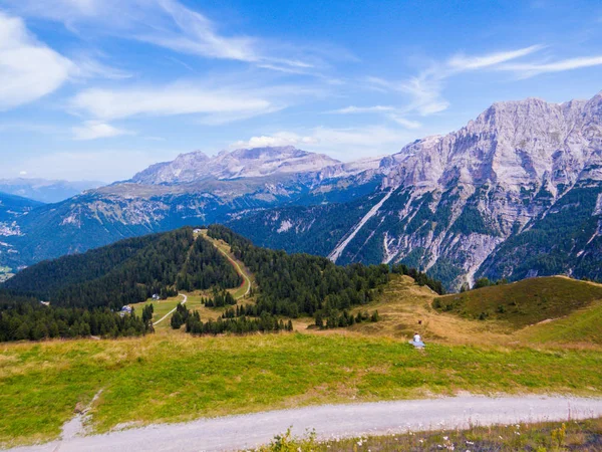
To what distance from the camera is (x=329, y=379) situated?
27422 mm

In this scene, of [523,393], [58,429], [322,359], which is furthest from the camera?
[322,359]

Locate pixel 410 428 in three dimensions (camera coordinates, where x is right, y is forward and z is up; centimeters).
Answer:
(675, 2080, -1242)

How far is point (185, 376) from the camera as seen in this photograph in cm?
2758

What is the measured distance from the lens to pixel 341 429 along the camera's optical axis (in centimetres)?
2062

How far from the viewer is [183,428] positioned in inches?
824

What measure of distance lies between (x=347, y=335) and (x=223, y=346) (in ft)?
48.1

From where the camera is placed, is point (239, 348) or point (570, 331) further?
point (570, 331)

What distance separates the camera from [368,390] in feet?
85.0

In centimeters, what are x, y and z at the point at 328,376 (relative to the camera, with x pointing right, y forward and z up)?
(228, 2794, -1238)

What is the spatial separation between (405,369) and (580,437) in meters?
13.5

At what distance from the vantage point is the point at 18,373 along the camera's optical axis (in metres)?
27.5

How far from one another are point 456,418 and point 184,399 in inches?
732

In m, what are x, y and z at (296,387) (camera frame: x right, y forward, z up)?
(-0.35, 26.02, -12.37)

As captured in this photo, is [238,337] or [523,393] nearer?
[523,393]

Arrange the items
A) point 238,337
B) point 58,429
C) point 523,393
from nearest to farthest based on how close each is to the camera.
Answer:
point 58,429, point 523,393, point 238,337

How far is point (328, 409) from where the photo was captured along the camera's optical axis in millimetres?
23062

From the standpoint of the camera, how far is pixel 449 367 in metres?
30.4

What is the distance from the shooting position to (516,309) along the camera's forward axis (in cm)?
6275

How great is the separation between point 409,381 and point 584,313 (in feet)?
135

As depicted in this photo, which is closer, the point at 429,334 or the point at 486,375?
the point at 486,375

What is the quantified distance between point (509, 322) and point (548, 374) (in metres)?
32.4

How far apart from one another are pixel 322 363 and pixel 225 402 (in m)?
9.83
